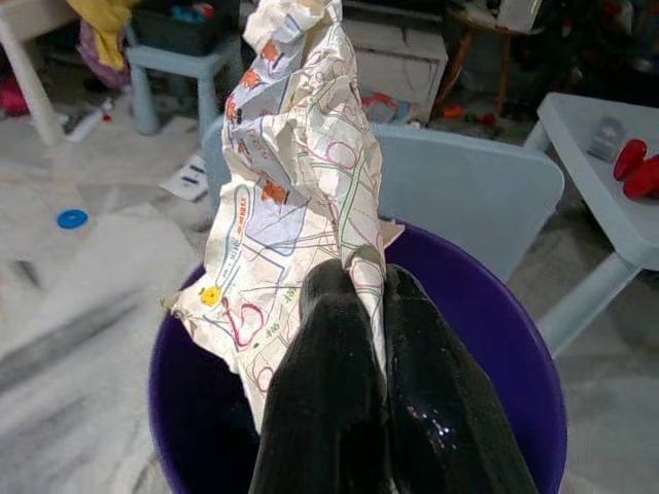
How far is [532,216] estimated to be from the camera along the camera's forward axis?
1.499ft

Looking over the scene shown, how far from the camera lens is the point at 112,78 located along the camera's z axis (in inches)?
48.90

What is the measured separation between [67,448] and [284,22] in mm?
877

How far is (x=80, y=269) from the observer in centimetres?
98.8

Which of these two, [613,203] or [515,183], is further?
[613,203]

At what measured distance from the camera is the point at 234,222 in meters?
0.18

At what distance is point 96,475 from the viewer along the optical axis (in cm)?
72.2

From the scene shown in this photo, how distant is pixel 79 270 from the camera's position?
0.98 metres

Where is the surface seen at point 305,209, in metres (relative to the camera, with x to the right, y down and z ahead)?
(-0.010, -0.013, 0.153)

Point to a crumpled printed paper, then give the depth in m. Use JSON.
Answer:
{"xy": [293, 175], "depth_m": 0.138}

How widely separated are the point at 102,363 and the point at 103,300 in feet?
0.52

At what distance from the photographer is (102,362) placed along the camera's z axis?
85.0cm

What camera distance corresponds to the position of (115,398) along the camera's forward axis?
0.81 meters

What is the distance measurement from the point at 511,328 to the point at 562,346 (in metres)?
0.56

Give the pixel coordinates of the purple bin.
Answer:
(515, 360)

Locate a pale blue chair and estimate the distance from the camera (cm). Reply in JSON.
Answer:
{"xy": [463, 196], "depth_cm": 43.5}

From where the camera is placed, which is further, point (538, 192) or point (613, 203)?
point (613, 203)

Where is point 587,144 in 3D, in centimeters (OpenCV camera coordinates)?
(49.1, -19.5, 80.3)

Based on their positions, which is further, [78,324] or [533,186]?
[78,324]

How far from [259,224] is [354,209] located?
0.08m
